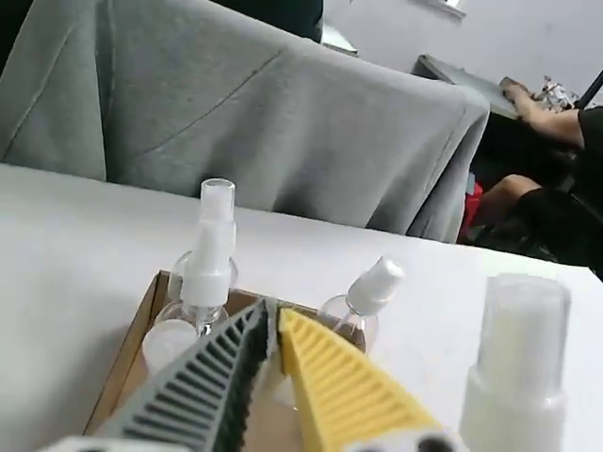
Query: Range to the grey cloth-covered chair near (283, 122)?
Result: 0.452 metres
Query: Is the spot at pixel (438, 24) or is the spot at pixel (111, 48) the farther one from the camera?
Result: the spot at pixel (438, 24)
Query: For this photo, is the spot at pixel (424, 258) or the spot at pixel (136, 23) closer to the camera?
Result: the spot at pixel (136, 23)
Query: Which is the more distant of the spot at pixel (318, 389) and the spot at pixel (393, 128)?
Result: the spot at pixel (393, 128)
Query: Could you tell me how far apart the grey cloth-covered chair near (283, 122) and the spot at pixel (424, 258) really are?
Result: 0.222 metres
